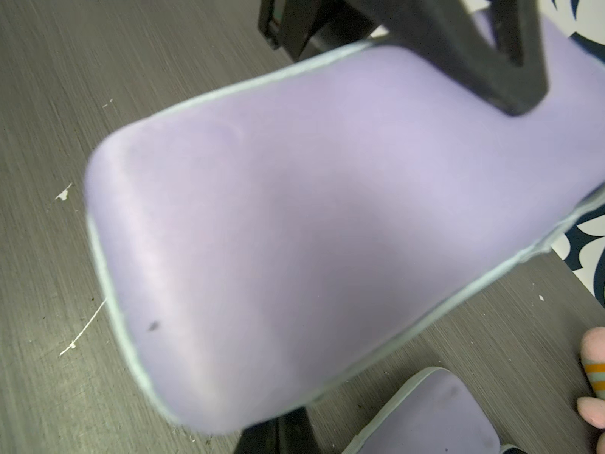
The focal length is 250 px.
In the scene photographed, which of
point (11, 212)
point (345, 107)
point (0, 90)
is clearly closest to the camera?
point (345, 107)

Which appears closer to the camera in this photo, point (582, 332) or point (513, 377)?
point (513, 377)

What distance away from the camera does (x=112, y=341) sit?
207 millimetres

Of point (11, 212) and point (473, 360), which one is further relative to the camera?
point (473, 360)

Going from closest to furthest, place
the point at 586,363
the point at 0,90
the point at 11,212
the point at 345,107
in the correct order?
the point at 345,107 → the point at 11,212 → the point at 0,90 → the point at 586,363

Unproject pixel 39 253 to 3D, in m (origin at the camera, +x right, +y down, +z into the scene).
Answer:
(-0.240, 0.022, 0.215)

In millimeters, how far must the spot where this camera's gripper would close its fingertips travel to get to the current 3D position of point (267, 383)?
49

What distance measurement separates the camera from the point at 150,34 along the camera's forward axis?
1.189ft

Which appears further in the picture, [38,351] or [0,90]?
[0,90]

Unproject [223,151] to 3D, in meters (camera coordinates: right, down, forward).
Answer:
(-0.021, -0.018, 0.065)

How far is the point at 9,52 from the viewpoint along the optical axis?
28.4cm

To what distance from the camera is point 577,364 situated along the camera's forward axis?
1.131ft

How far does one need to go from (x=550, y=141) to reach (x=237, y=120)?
104 millimetres

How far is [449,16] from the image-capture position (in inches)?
3.06

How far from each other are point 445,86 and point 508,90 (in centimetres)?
1.9

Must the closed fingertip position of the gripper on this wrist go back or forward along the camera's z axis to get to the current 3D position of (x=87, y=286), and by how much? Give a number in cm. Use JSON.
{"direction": "forward", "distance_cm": 12.2}

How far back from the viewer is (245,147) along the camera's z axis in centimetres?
6.8

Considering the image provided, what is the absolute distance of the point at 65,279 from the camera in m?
0.21

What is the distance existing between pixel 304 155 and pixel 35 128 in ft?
1.16

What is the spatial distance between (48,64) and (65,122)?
0.09 meters

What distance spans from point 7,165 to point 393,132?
1.178 feet

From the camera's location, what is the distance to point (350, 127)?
0.256ft

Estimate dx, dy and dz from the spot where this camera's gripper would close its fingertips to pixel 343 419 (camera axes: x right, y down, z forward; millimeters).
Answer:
(43, 115, 142)

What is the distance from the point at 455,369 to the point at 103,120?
0.48 metres

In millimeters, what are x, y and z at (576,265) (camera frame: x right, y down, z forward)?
(431, 57, 431)

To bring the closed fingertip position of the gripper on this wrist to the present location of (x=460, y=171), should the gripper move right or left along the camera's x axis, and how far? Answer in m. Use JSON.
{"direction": "right", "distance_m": 0.054}

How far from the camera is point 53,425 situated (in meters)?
0.18
